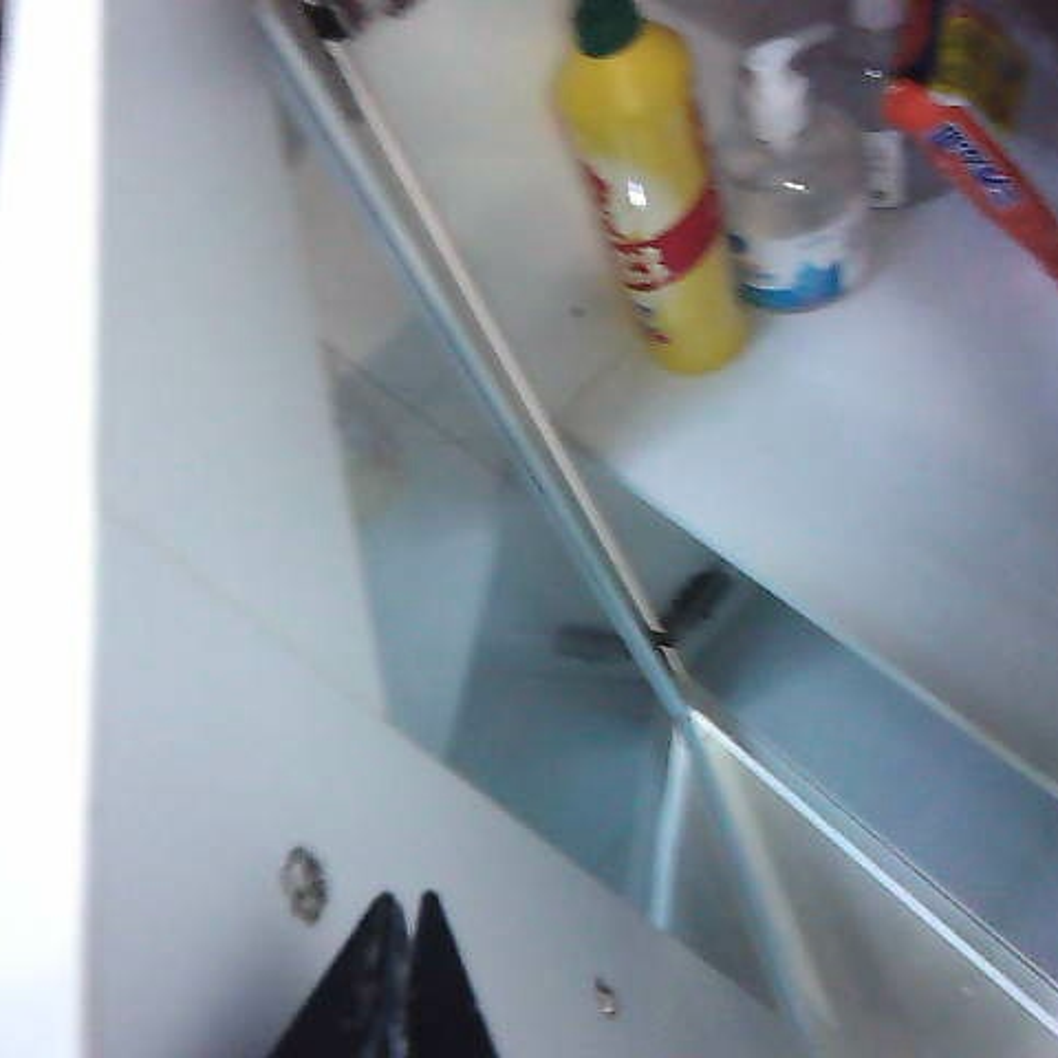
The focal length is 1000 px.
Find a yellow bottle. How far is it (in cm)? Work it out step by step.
Pixel: (627, 104)
Endpoints: (593, 196), (709, 171)
Apparent size = √((709 − 593)² + (196 − 171)²) = 119 px
Real size ≈ 5.4 cm
Distance = focal length × real size ÷ apparent size = 1000 × 5.4 ÷ 119 = 45.4 cm
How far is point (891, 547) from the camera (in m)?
0.494
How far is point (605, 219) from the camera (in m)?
0.491
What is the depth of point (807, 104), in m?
0.467
